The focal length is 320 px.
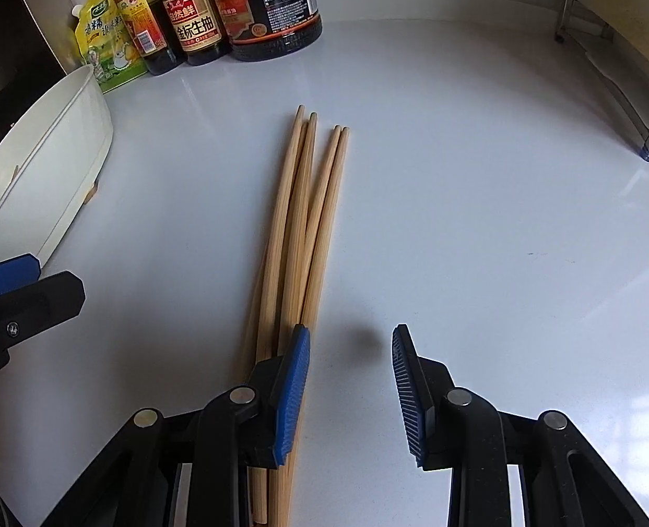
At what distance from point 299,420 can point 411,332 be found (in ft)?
0.201

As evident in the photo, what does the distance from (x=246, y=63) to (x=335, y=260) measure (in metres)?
0.257

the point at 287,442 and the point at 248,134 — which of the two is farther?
the point at 248,134

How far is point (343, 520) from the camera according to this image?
0.329 ft

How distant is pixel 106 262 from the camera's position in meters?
0.188

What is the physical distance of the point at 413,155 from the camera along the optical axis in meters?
0.180

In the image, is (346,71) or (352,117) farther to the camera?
(346,71)

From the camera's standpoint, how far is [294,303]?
142 mm

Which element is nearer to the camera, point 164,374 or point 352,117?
point 164,374

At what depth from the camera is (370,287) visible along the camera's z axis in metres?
0.147

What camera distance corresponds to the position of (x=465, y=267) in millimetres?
142

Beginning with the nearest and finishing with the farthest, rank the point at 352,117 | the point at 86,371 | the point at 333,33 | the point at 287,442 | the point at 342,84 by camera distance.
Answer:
the point at 287,442 < the point at 86,371 < the point at 352,117 < the point at 342,84 < the point at 333,33

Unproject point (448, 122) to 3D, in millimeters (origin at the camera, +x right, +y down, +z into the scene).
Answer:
(81, -95, 189)

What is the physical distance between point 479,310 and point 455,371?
1.19 inches

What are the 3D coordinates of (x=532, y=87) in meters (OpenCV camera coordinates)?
(0.172, -0.150, 0.199)

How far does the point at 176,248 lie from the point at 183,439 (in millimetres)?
134

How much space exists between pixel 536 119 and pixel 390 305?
18.2cm

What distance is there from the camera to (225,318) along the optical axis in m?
0.153

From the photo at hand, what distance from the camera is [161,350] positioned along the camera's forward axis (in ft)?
0.494

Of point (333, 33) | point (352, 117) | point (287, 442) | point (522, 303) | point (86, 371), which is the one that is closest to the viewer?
point (287, 442)

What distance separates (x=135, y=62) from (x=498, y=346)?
52.0cm

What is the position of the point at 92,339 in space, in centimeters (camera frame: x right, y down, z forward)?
(-14.9, 4.8, 16.2)

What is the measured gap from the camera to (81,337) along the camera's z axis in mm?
164
